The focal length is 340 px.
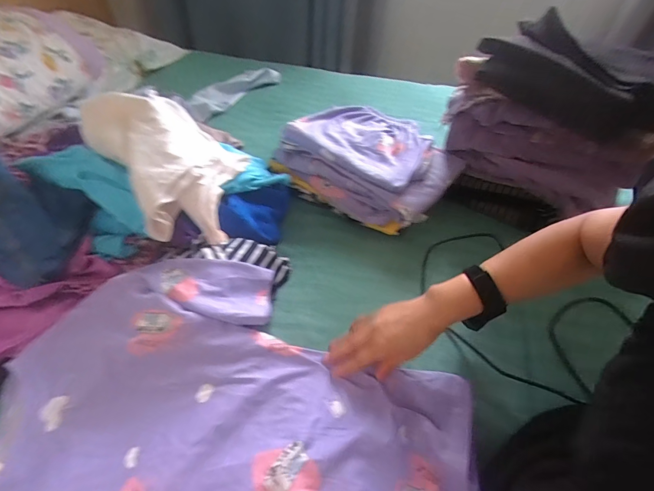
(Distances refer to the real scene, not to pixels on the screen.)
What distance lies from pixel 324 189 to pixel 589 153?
17.86 inches

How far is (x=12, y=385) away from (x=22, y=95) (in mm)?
626

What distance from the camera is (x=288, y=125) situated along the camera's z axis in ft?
2.23

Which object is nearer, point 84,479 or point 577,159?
point 84,479

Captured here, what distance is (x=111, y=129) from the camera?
20.13 inches

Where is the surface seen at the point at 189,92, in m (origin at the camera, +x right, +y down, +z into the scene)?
(-0.480, -0.536, 1.202)

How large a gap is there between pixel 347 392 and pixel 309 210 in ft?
1.19

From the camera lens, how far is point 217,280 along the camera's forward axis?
0.49m

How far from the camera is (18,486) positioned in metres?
0.38

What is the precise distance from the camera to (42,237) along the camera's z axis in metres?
0.49

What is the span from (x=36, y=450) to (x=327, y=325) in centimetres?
37.9

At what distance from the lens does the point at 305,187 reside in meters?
0.69

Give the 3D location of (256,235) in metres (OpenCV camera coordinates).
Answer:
(-0.122, -0.018, 0.600)

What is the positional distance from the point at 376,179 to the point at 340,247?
0.14m

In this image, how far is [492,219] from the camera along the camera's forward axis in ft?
2.33

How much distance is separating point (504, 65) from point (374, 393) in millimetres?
561

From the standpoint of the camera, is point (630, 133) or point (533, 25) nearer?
point (630, 133)

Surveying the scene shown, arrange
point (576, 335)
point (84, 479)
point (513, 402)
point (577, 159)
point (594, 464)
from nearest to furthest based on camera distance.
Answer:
point (594, 464), point (84, 479), point (513, 402), point (576, 335), point (577, 159)

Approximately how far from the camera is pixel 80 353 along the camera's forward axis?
43.6 centimetres

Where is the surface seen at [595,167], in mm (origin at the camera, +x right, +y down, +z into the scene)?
(459, -134, 587)

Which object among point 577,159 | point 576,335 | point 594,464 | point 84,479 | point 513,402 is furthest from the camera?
point 577,159

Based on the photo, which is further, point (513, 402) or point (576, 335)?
point (576, 335)

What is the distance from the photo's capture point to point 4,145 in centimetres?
69.1
